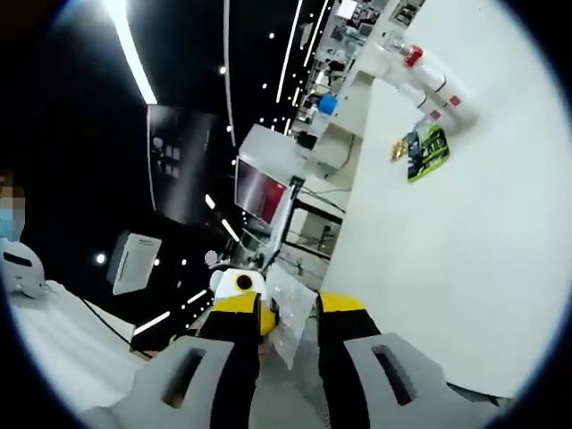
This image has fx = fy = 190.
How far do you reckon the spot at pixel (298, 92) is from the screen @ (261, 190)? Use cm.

560.7 cm

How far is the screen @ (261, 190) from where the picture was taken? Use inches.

30.0 in

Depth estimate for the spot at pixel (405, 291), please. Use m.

0.212 m

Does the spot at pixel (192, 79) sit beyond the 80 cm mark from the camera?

Yes

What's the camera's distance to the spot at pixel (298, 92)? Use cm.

504.0 cm

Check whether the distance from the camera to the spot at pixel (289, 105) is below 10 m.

Yes

